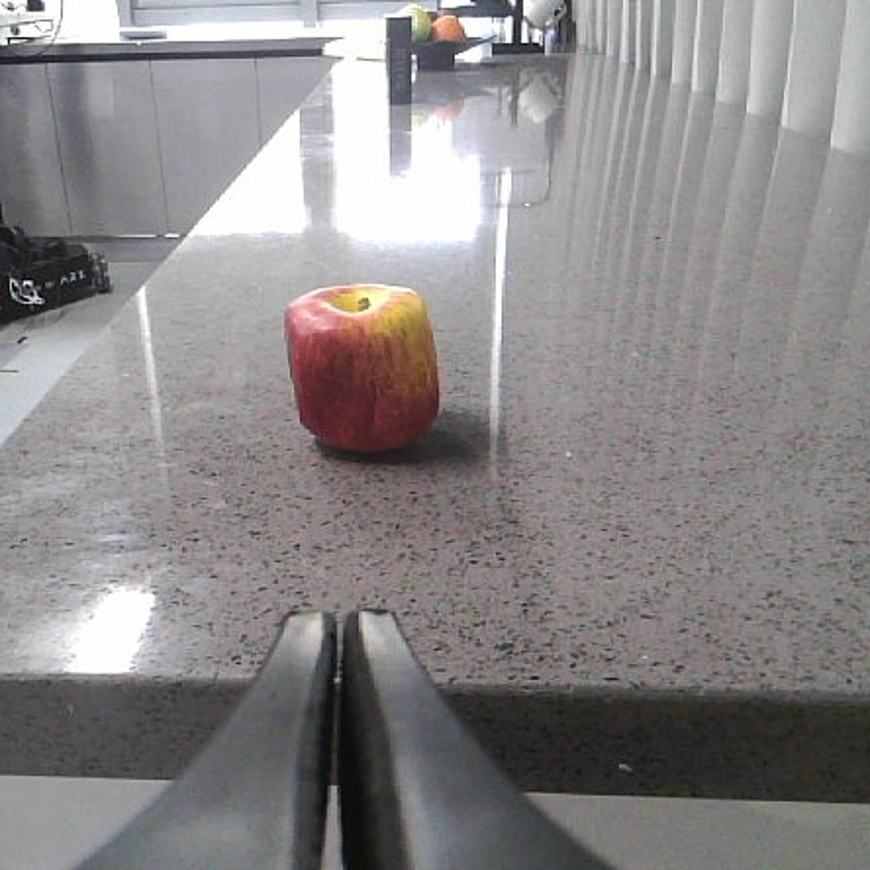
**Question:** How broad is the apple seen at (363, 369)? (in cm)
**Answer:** 6.1 cm

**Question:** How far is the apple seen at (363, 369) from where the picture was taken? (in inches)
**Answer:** 15.3 in

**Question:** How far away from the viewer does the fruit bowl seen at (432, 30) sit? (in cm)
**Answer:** 223.5 cm

